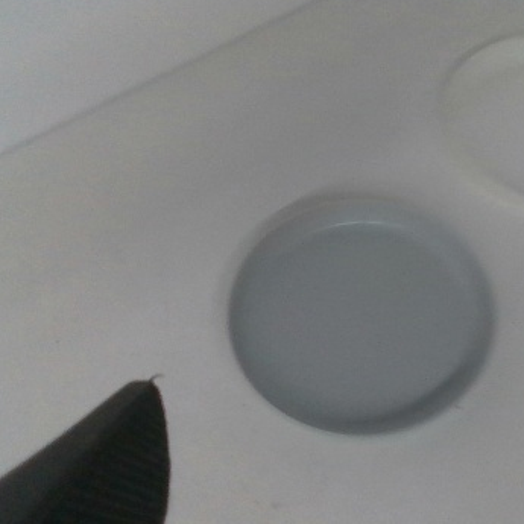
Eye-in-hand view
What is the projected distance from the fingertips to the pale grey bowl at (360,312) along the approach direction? About 13.7 in, forward only.
